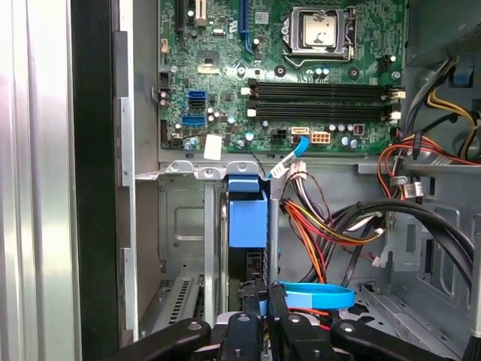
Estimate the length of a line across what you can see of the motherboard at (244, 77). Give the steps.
Actual size: about 24.6 cm
Edge pixels: (158, 77), (400, 77)
Size in the image = 400 - 158 = 242 px
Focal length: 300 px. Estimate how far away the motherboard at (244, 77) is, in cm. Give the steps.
Distance from the camera = focal length * actual size / size in the image = 300 * 24.6 / 242 = 30.5 cm
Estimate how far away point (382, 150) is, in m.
0.311
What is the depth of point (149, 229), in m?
0.276
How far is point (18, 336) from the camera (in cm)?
33.0
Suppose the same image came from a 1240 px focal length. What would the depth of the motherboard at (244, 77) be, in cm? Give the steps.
Distance from the camera = focal length * actual size / size in the image = 1240 * 24.6 / 242 = 126.0 cm
